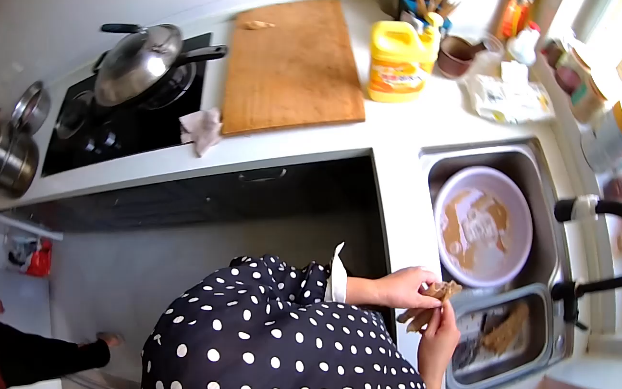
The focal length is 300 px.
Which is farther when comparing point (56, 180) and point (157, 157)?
point (56, 180)

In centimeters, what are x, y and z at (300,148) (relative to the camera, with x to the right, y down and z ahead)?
(-2.3, -10.6, 67.6)

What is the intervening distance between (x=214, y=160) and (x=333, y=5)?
2.047 ft

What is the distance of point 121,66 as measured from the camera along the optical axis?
63.4 cm

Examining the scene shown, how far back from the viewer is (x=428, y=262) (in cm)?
61.5

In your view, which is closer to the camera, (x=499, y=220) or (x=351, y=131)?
(x=351, y=131)

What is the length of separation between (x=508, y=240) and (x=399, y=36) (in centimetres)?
64.1

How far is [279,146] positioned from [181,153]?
27.1cm

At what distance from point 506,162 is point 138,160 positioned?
3.487 ft

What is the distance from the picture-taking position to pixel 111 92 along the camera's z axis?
2.115ft

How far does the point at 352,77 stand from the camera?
0.696 metres

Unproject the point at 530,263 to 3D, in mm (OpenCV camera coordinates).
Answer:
(641, 198, 664)

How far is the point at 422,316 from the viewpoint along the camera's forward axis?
44.2 centimetres

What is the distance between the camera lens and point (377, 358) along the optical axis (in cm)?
26.6

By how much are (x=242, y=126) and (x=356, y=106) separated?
0.275m

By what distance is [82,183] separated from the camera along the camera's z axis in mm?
797

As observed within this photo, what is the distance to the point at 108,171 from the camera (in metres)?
0.769

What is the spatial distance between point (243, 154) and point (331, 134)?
0.706 feet

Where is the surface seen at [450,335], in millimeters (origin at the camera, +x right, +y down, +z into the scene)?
(214, 210, 372)

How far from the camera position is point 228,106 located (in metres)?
0.710
